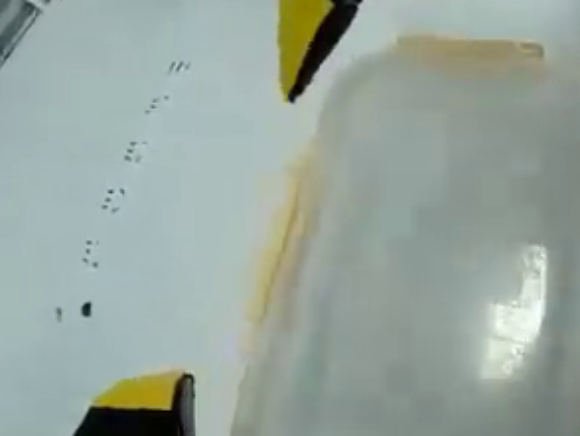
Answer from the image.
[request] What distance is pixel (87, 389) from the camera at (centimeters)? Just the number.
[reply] 24.5
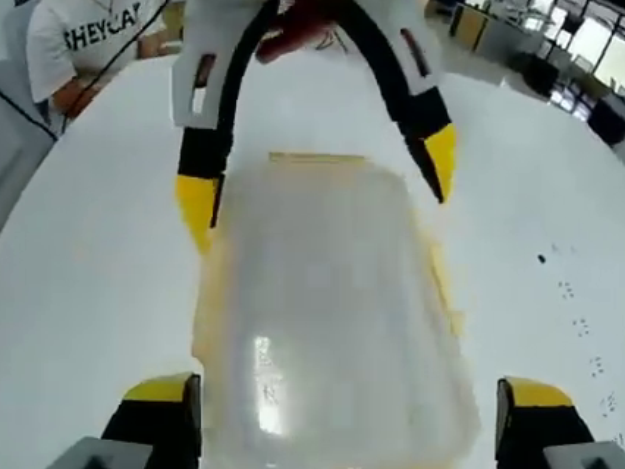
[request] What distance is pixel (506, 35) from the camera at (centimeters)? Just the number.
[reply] 329.3
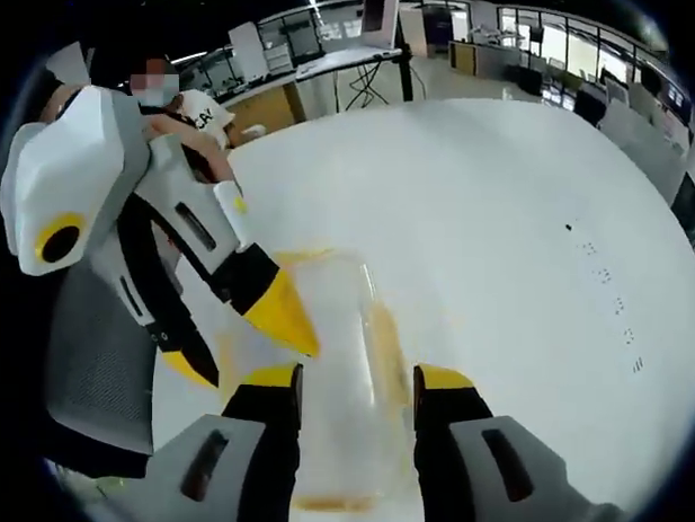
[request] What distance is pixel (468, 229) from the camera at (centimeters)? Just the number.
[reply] 24.8
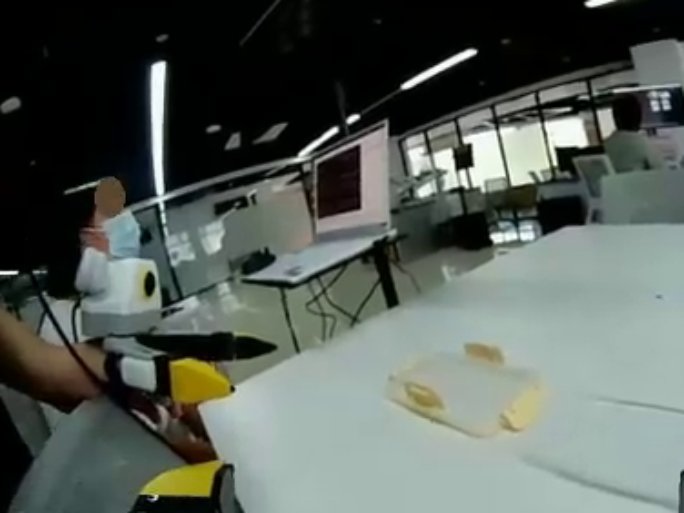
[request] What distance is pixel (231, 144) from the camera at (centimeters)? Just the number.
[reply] 577.5
